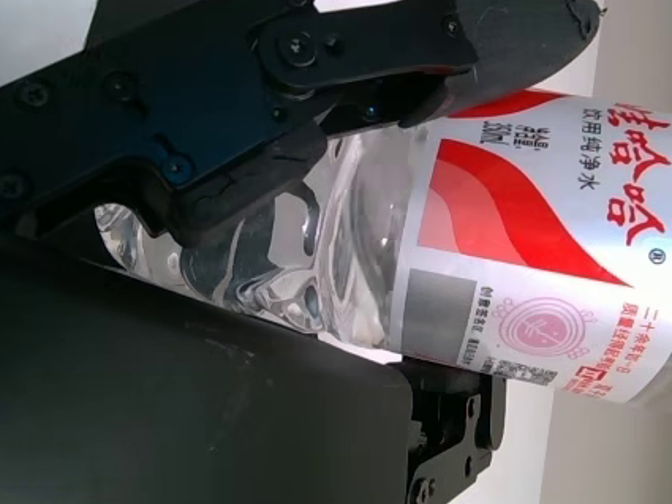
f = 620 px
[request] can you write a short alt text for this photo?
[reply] a black robotic gripper holds a clear plastic bottle with a red and white label.
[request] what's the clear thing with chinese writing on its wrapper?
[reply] a plastic water bottle
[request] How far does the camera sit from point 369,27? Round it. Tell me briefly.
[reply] The picture puts point 369,27 at a depth of 9 cm.
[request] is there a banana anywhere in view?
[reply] no, there isn't
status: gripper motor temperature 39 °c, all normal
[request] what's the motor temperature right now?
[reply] the gripper motor is at 39 °c.
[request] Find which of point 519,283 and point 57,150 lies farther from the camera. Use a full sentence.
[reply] Of point 519,283 and point 57,150, the one farther from the camera is point 519,283.
